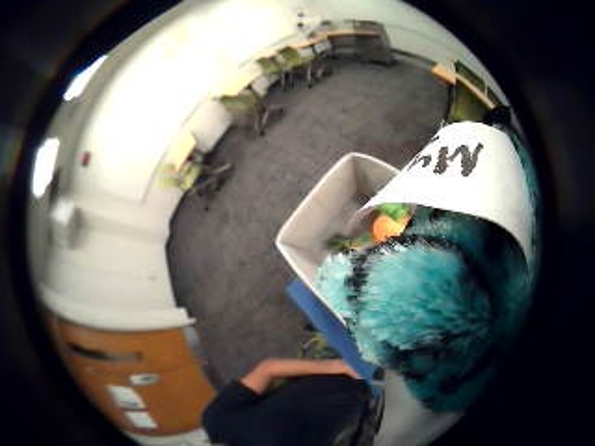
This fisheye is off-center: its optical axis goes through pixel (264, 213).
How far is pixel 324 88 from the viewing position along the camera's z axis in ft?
5.75

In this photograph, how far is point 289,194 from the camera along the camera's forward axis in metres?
1.43

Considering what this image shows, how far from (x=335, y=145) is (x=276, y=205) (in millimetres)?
888

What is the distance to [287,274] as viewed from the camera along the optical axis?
120.2 cm

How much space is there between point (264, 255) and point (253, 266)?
172 millimetres

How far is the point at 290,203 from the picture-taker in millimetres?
1386

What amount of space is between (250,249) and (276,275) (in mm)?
397

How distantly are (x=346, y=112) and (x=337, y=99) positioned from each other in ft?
1.25

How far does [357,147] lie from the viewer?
1.17 meters

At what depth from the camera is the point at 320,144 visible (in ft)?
4.66

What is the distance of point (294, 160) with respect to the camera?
5.041 ft

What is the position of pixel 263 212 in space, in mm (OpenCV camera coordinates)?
(-12, -7, 1540)

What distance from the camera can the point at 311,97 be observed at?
1.80 m

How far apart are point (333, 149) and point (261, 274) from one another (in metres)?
1.45

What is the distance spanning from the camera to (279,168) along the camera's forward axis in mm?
1614

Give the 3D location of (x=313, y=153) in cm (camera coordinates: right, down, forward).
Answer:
(52.5, -64.6, 143.2)

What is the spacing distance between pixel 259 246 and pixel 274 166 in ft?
3.10

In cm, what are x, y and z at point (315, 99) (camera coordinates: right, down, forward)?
(77.2, -173.7, 174.7)
